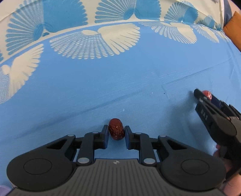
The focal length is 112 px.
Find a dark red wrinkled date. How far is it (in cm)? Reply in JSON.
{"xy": [117, 129], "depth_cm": 14.1}
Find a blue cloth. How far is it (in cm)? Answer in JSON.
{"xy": [105, 90], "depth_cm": 20.4}
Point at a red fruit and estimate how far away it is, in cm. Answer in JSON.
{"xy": [207, 93], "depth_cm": 18.1}
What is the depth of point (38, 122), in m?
0.171
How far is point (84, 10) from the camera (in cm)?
24.6
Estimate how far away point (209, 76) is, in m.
0.239
